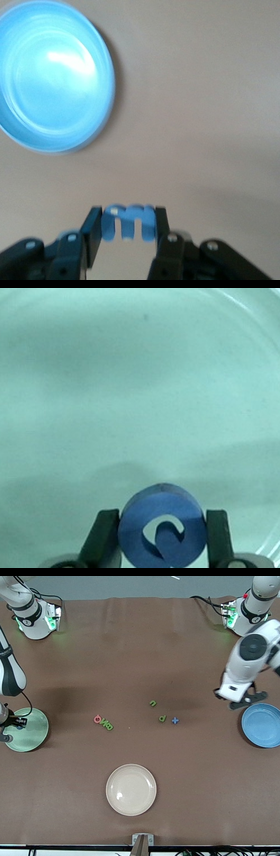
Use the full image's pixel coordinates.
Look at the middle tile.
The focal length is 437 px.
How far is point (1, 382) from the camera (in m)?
0.182
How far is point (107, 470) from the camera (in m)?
0.194
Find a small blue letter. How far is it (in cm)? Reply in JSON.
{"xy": [162, 540], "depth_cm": 15.4}
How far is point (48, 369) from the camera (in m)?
0.183
